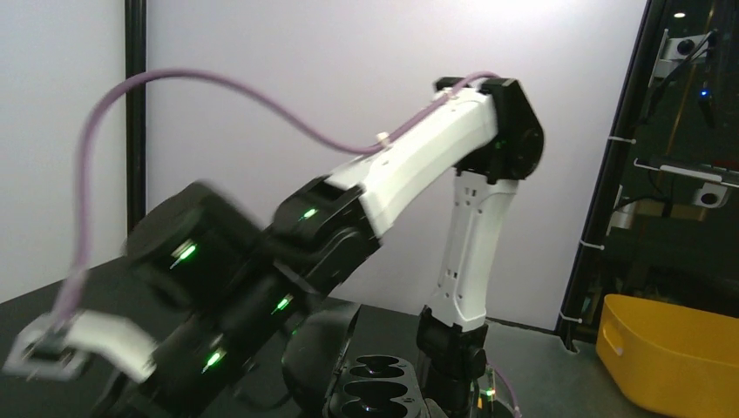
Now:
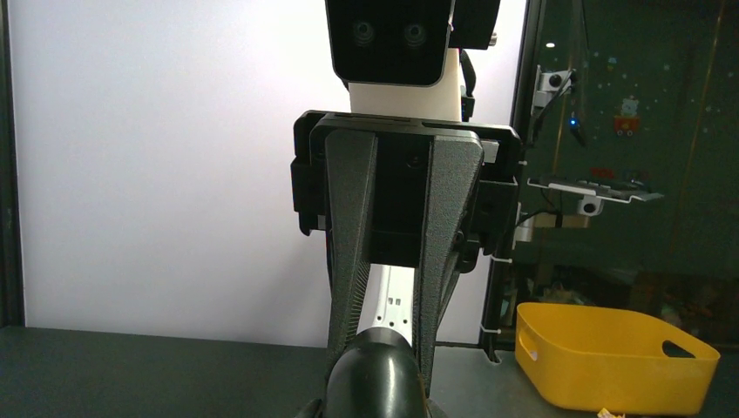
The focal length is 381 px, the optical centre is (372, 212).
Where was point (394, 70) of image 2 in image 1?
moved
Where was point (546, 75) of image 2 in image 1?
[675, 40]
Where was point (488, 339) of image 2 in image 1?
[566, 327]
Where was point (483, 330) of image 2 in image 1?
[562, 317]
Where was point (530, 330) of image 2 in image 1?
[618, 323]
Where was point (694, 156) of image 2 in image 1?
out of view
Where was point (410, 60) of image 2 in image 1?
moved
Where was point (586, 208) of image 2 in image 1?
[705, 199]
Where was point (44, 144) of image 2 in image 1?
[167, 100]
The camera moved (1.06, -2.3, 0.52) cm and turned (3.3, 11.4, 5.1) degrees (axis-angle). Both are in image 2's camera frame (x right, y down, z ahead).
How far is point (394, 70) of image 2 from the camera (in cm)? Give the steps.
Match in image 1: it moved, so can't triangulate
Depth by eye ≈ 15.1 cm
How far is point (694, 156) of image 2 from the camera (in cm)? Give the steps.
Match in image 1: out of view, so can't triangulate
Depth by eye ≈ 242.3 cm
